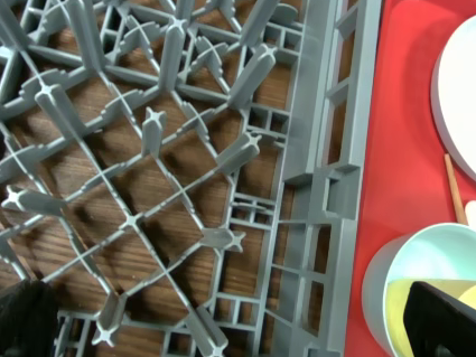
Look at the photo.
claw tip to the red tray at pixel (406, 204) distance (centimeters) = 26
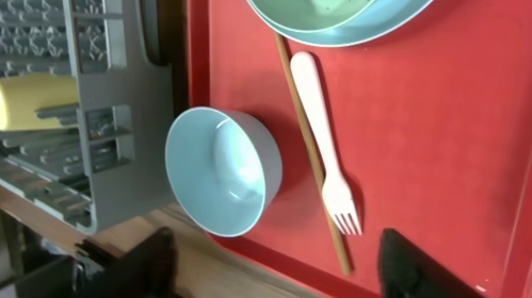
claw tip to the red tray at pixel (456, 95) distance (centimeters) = 19
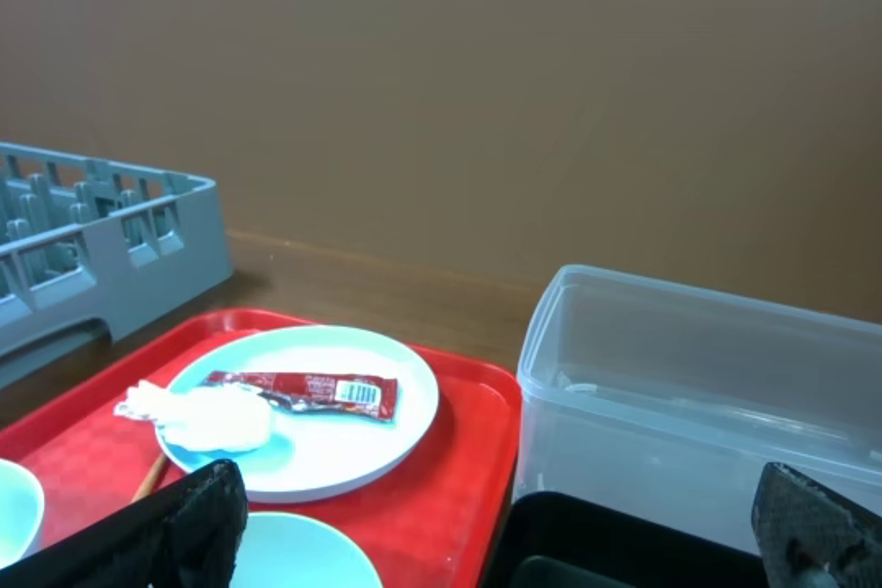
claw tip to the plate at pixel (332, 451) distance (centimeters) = 28
